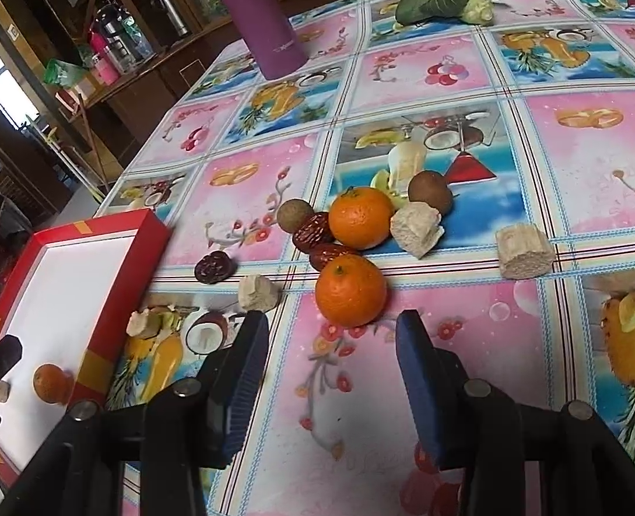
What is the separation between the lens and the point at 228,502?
14.0 cm

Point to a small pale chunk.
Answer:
[2, 392]

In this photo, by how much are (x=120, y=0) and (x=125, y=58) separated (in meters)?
0.353

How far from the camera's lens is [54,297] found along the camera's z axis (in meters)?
0.303

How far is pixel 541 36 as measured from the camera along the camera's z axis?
0.842 ft

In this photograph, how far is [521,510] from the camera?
4.3cm

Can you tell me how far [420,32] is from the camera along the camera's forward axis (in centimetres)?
34.6

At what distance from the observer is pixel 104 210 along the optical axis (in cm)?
37.4

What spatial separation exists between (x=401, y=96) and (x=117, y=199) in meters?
0.334

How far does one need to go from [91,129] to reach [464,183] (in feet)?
7.119

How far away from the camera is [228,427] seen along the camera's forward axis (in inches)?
2.92

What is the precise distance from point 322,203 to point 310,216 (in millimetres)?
31

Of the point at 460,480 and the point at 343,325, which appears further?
the point at 343,325

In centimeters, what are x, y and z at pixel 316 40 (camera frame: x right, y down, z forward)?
(-0.3, -30.6, 44.2)

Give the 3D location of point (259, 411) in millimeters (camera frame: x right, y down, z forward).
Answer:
(-29, 77, 165)

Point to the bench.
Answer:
[597, 150]

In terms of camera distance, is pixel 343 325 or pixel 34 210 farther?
pixel 34 210

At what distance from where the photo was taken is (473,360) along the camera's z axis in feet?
0.454

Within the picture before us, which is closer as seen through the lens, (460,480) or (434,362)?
(434,362)
